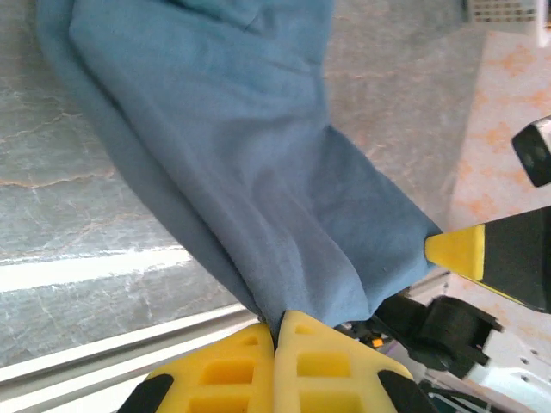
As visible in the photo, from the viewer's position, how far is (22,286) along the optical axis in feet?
0.643

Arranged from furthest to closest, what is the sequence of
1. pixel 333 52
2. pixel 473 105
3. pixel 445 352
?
pixel 473 105, pixel 445 352, pixel 333 52

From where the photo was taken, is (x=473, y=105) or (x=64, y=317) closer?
(x=64, y=317)

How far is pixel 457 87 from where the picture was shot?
0.552m

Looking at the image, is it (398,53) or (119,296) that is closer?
(119,296)

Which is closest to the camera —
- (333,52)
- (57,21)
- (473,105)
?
(57,21)

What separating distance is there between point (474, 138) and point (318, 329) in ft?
2.346

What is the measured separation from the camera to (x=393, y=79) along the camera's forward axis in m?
0.416

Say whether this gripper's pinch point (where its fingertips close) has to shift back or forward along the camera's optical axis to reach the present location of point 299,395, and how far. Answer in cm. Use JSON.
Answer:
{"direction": "back", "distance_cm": 3.7}

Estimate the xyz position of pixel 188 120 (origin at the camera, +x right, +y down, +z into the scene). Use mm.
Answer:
(-50, -53, 207)

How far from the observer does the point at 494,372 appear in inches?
14.61

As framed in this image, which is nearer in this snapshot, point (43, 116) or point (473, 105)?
point (43, 116)

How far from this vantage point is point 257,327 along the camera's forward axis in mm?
85

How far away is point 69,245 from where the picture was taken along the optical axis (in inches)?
8.20

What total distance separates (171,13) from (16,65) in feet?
0.296

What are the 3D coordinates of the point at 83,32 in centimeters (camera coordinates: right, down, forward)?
(-9.8, -9.1, 17.5)

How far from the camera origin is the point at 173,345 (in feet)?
0.899

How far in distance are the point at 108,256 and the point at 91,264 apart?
11 millimetres

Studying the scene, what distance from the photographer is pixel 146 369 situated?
0.262m

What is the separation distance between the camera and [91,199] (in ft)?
0.694

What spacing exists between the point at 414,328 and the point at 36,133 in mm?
450

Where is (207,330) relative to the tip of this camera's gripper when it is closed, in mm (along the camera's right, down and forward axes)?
(-57, 74, 204)

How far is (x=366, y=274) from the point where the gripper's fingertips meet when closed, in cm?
13.4

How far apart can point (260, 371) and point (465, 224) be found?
732mm

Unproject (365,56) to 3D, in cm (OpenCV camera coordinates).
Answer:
(10.3, -16.6, 36.9)

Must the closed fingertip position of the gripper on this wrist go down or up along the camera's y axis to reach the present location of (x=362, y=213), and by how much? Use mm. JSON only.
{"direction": "up", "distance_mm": 30}
